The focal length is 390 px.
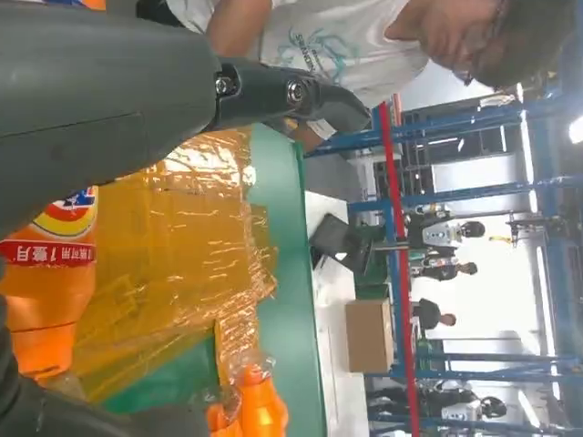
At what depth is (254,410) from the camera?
0.454 metres

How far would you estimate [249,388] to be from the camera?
0.463m

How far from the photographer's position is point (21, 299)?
19.5cm

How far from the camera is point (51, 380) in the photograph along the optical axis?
21.1 centimetres

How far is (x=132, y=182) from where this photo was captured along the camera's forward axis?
367 millimetres

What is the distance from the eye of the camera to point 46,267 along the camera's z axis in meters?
0.203

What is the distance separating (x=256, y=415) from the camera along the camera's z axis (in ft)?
1.483

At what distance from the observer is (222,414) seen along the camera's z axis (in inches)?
16.14

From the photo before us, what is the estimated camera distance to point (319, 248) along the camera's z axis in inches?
36.59
